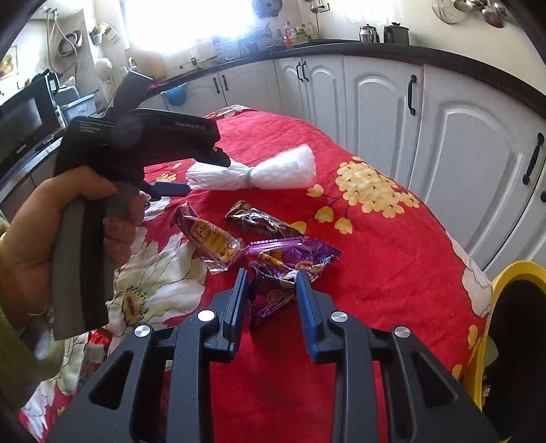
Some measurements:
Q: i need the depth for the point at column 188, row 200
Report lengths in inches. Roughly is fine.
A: roughly 9 inches
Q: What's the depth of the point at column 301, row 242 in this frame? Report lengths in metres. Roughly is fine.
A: roughly 0.15 metres
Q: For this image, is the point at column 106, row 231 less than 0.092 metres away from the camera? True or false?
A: false
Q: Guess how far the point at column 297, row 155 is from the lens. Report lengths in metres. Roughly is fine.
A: roughly 0.19 metres
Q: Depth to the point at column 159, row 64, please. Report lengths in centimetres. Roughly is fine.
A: roughly 132 centimetres
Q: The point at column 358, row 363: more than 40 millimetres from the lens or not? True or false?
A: true
